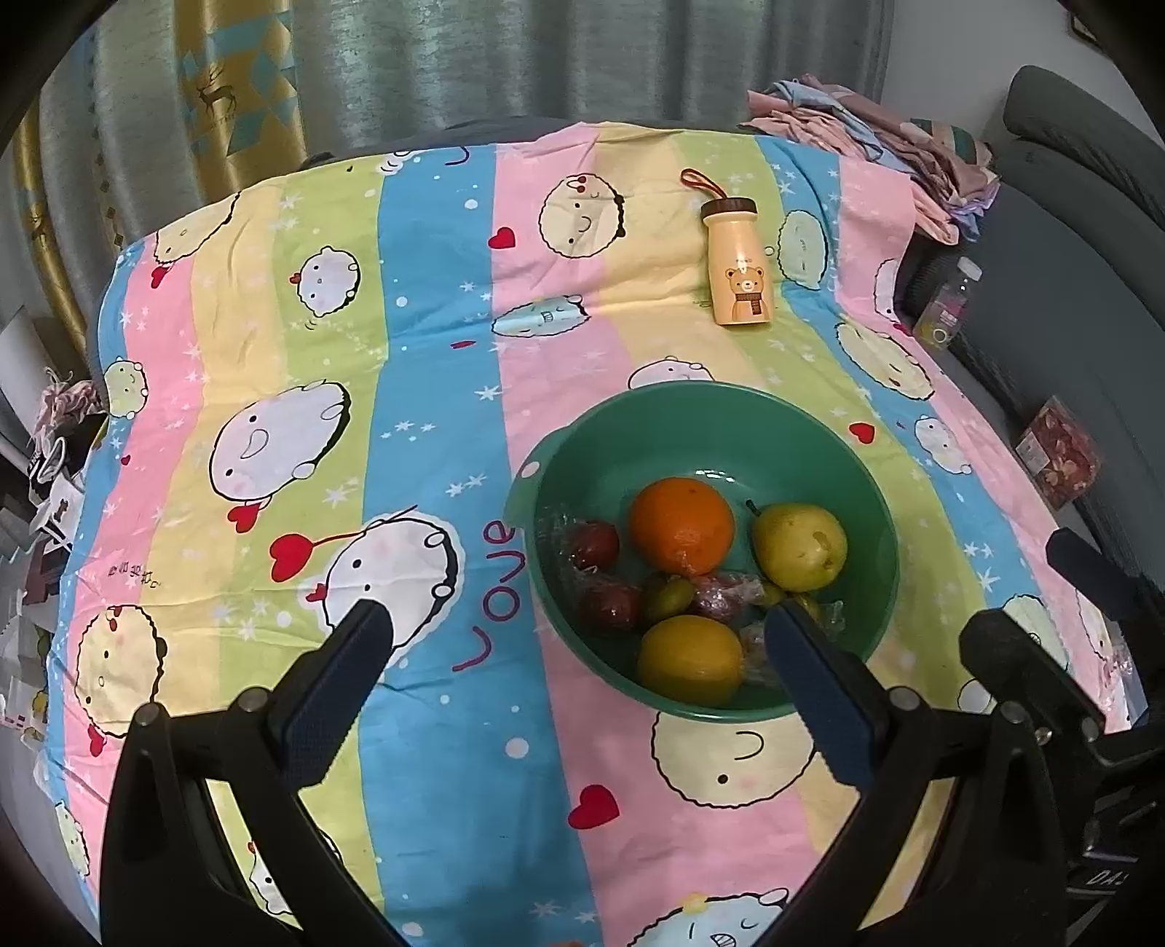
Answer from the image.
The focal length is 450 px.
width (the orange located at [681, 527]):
65 millimetres.
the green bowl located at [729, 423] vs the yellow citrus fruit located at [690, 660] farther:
The green bowl.
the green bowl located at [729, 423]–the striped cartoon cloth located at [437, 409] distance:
242 millimetres.
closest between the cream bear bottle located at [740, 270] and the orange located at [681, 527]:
The orange.
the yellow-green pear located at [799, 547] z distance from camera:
236 millimetres.
